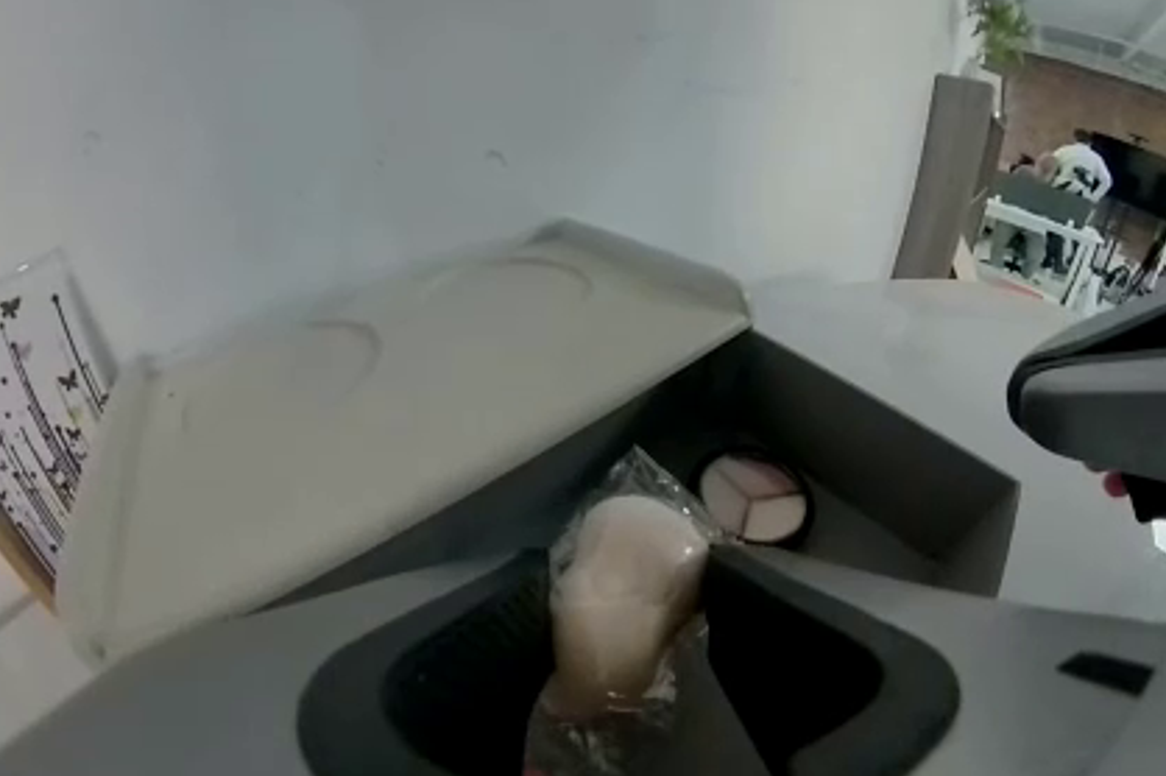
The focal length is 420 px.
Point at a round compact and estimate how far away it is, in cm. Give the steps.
Position in the image: (757, 498)
Edges: (702, 469), (808, 530)
Size in pixels = sqrt((808 - 702)**2 + (530 - 469)**2) = 122 px
Physical size ~ 4.6 cm
Depth = focal length * physical size / size in pixels = 420 * 4.6 / 122 = 15.8 cm
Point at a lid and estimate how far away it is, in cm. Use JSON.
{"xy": [255, 461], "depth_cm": 9.7}
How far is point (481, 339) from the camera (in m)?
0.15
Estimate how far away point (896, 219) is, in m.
0.81
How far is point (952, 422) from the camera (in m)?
0.14
